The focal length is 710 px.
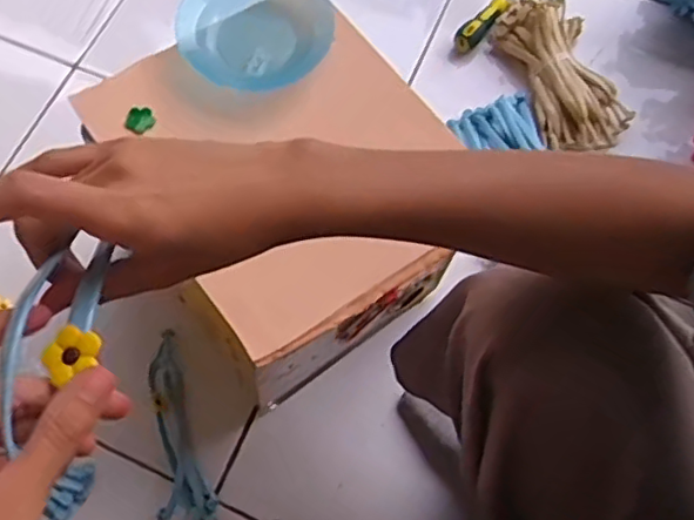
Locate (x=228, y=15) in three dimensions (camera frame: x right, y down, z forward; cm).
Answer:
(-10.0, -20.4, 58.3)

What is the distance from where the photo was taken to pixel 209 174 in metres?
0.289

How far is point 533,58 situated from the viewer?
34.20 inches

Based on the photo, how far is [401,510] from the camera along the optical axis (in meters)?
0.697

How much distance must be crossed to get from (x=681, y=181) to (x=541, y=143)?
0.519m

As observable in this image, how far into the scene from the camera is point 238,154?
30.5cm

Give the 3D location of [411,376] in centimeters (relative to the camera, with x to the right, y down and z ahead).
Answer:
(5.4, 9.9, 61.2)

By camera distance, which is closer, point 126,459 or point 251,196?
point 251,196

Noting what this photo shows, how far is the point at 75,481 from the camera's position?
2.187 ft

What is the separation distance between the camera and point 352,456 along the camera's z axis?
717 mm

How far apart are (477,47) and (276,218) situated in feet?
2.190

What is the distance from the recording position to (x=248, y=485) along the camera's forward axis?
2.274 ft

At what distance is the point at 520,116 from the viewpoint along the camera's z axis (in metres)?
0.845

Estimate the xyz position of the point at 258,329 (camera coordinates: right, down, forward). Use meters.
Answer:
(-0.064, 0.050, 0.504)

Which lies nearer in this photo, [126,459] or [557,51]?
[126,459]

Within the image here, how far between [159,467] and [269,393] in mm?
133

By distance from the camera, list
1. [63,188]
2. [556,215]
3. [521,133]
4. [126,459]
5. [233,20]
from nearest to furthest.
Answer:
[63,188] → [556,215] → [233,20] → [126,459] → [521,133]

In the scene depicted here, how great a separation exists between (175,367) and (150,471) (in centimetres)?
10.5

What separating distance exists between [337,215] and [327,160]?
0.086 feet

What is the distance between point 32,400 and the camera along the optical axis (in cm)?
25.6

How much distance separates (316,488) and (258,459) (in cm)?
6.4

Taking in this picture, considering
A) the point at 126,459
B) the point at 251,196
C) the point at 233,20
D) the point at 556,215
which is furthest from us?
the point at 126,459

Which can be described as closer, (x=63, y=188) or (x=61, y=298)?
(x=63, y=188)
